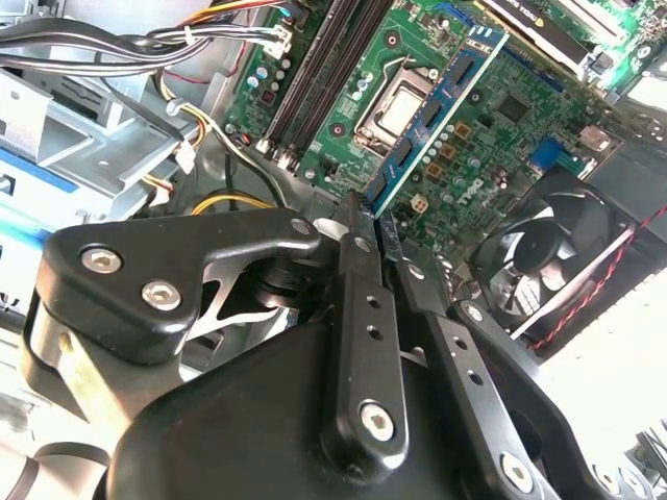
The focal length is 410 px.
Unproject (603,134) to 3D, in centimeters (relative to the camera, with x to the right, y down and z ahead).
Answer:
(19.1, -7.9, 28.7)

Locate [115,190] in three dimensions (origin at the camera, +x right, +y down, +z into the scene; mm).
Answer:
(-109, -28, 206)

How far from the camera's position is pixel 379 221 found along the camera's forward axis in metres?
0.153

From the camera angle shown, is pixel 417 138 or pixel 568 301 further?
pixel 568 301

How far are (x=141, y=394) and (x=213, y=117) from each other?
0.968ft

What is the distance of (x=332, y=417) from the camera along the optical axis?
0.214 ft

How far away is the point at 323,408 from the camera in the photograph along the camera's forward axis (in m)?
0.072

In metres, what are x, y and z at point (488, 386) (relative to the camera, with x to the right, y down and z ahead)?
(0.032, 0.029, 0.084)

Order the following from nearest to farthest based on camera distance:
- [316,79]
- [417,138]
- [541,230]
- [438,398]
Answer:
[438,398], [417,138], [541,230], [316,79]

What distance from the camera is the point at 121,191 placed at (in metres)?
0.207

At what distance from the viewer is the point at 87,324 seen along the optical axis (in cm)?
7.2

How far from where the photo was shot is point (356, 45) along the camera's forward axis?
28.8 centimetres

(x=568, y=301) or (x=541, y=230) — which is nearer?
(x=568, y=301)

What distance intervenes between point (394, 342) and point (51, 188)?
0.599 ft

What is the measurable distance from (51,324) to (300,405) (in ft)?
0.159

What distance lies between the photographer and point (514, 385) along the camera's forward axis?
0.336 ft

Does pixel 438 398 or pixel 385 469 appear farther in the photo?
pixel 438 398

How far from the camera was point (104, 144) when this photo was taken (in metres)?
0.233

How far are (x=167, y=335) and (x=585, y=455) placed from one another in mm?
85

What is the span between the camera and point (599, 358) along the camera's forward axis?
8.78 inches

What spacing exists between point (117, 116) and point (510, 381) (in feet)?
1.137

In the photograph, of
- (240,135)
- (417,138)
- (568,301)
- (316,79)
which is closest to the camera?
(417,138)

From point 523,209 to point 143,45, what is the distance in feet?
0.883
